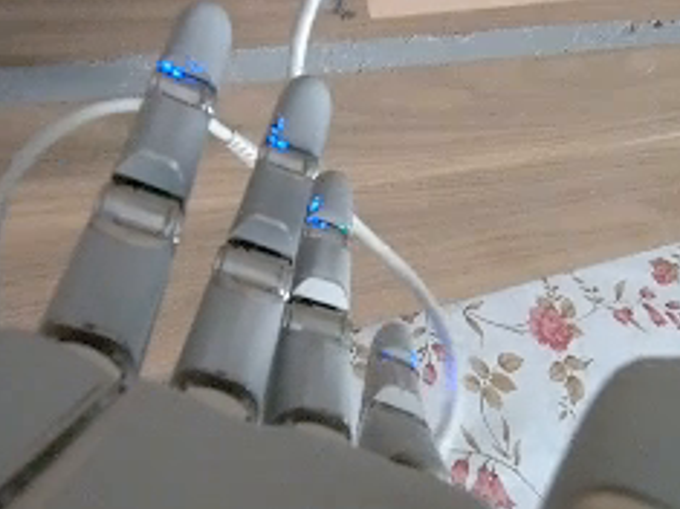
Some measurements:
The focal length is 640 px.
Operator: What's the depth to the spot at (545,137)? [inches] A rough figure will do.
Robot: ~19 inches.
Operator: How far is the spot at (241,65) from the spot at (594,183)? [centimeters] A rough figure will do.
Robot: ~38 centimeters.
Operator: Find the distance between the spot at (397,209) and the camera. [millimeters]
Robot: ~474 millimeters.
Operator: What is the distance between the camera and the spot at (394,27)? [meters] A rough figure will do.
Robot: ~0.35 meters.
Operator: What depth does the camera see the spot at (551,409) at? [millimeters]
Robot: ~565 millimeters.
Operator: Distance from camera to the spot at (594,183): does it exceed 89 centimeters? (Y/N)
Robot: N.
